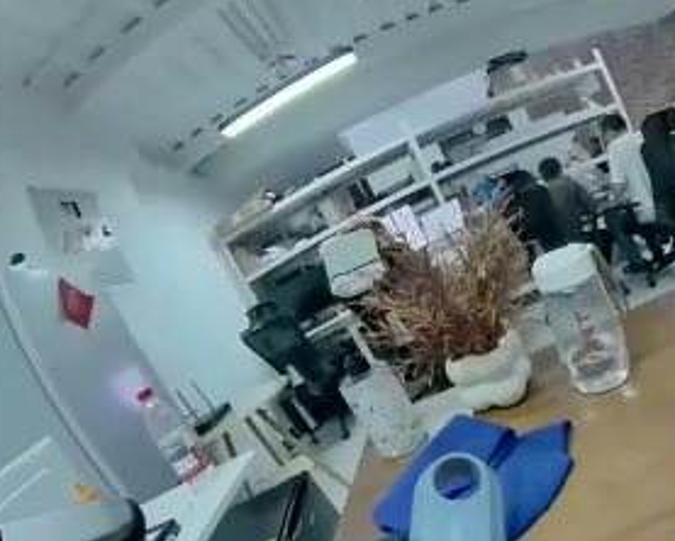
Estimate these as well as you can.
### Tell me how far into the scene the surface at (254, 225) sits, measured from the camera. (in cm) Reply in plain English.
In this image, the depth of the surface at (254, 225) is roughly 358.3 cm.

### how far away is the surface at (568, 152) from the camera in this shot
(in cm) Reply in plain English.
From where the picture was taken, the surface at (568, 152) is about 302.4 cm away.

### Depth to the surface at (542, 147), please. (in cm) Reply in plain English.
The surface at (542, 147) lies at roughly 311.8 cm from the camera.

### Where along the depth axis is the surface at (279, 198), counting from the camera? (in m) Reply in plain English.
The distance from the camera to the surface at (279, 198) is 3.604 m.

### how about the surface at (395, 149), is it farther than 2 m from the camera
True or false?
True.

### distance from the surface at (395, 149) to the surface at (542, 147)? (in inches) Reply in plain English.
distance from the surface at (395, 149) to the surface at (542, 147) is roughly 53.4 in

